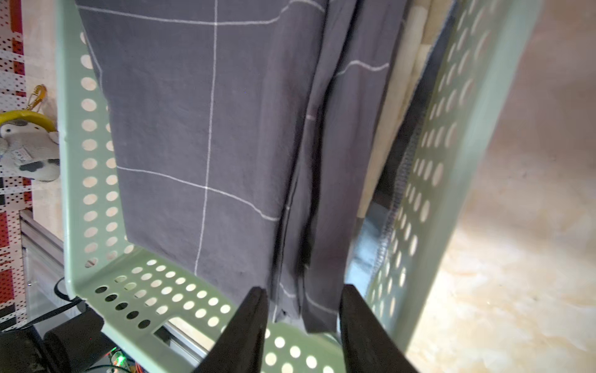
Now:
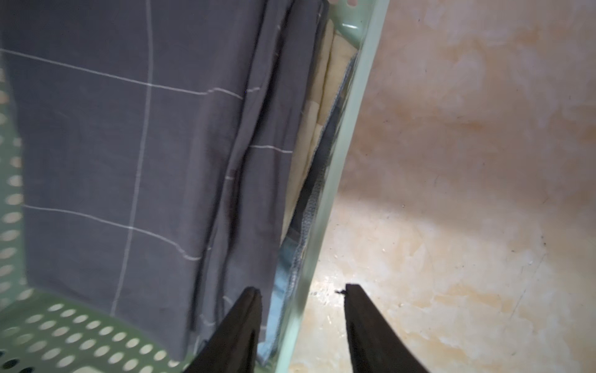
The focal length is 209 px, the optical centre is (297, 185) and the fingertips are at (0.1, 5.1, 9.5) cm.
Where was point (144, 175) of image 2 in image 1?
[216, 130]
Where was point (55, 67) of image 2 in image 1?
[128, 19]
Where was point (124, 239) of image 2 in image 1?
[202, 199]
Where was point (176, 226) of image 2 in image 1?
[250, 184]
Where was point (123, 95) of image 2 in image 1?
[191, 42]
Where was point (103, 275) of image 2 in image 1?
[185, 235]
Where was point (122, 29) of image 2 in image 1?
out of view
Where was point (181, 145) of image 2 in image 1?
[251, 90]
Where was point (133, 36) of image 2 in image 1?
out of view
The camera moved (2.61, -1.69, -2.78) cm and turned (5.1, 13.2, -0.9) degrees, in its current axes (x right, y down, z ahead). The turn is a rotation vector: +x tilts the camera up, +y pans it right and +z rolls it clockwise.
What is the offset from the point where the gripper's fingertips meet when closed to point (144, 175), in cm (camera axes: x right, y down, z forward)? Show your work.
In image 1: (216, 130)
Lens distortion: small, but non-square pixels can throw off triangulation
Depth: about 13.9 cm
Right of the camera = (x - centre x) * depth / focal length = (144 - 297) * 13.9 / 209 = -10.2 cm
Down from the camera = (y - centre y) * depth / focal length = (175 - 185) * 13.9 / 209 = -0.7 cm
From the fingertips = (right, down, depth) - fingertips = (-10.2, -0.7, 13.9) - (0.1, 5.1, 9.5) = (-10.3, -5.8, 4.4) cm
Between the fingers? no
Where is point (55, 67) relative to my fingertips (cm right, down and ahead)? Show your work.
In image 1: (128, 19)
Lens distortion: small
Corrected for the turn = (128, 19) rotated by (-5.1, -13.2, 0.9) degrees = (50, 8)
Disparity in y = 8 - 67 = -59 px
Pixels from centre = 8 - 185 = -177 px
Depth = (focal length * move down - pixels from centre * move ahead) / disparity = (209 * (-1.69) - (-177) * (-2.78)) / (-59) = (-353.21 - 492.06) / (-59) = -845.27 / (-59) = 14.3 cm
Right of the camera: about -16.7 cm
Down from the camera: about -7.5 cm
From the fingertips = (right, down, depth) - fingertips = (-16.7, -7.5, 14.3) - (0.1, 5.1, 9.5) = (-16.8, -12.6, 4.8) cm
Between the fingers? no
